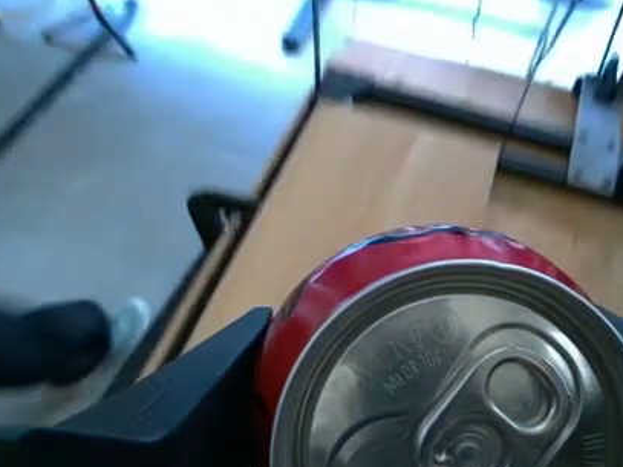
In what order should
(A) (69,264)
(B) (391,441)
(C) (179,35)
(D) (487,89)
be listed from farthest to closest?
(C) (179,35) → (A) (69,264) → (D) (487,89) → (B) (391,441)

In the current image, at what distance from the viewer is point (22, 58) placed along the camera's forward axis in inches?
81.50

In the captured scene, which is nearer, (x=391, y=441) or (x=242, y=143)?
(x=391, y=441)

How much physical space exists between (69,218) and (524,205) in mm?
1460

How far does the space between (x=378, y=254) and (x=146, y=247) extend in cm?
152.2

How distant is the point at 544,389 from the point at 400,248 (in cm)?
3.0

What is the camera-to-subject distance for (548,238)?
0.479 metres

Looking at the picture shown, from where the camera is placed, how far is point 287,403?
7.0cm

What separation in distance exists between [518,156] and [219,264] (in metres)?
0.332

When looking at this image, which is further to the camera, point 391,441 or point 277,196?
point 277,196

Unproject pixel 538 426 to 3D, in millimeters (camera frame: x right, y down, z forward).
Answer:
(32, 28, 67)

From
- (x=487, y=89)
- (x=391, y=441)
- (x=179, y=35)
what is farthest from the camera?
(x=179, y=35)

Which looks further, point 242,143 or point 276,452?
point 242,143

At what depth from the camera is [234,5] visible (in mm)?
2218

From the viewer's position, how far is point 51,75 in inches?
78.85

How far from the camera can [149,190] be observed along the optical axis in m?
1.647

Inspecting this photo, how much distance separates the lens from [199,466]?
0.074m

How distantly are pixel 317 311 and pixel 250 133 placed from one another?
5.725 feet

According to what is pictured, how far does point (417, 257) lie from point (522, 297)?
1.7 centimetres

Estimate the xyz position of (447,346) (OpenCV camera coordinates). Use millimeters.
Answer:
(20, 16, 70)

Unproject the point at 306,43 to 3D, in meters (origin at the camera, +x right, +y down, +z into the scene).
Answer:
(-0.014, -0.774, 2.048)

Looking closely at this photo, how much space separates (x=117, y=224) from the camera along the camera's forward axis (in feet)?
5.177

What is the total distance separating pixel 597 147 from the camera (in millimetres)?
516
